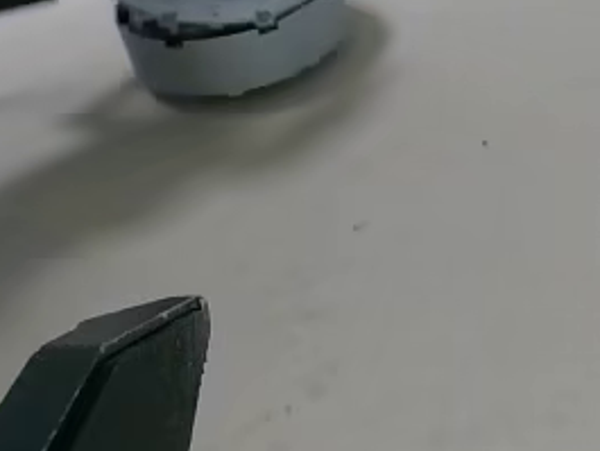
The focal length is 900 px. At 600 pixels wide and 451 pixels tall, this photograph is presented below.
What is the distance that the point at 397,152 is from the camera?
0.31 metres

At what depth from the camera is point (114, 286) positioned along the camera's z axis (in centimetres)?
27.9

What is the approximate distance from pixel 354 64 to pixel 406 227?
11.0 centimetres

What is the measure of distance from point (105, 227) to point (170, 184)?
0.03m

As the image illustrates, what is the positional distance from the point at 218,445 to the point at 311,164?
4.66 inches

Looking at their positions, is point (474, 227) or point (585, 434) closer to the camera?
point (585, 434)

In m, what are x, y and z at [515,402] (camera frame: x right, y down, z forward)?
(0.053, 0.044, 0.215)

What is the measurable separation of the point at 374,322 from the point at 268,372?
3.2 centimetres

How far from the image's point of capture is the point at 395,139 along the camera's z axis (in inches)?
12.47

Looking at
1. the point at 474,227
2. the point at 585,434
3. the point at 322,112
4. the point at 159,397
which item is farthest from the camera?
the point at 322,112

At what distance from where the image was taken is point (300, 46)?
33.1 centimetres

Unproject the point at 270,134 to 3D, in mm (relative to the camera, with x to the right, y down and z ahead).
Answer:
(-10, -33, 334)

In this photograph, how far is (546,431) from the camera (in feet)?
0.68

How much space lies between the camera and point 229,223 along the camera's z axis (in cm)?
29.7

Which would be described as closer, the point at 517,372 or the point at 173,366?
the point at 173,366

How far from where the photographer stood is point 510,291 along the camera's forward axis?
0.24 meters

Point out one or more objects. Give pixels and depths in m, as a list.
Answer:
- closed motor housing (232, 7): 0.319 m

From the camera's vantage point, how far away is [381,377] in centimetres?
23.2
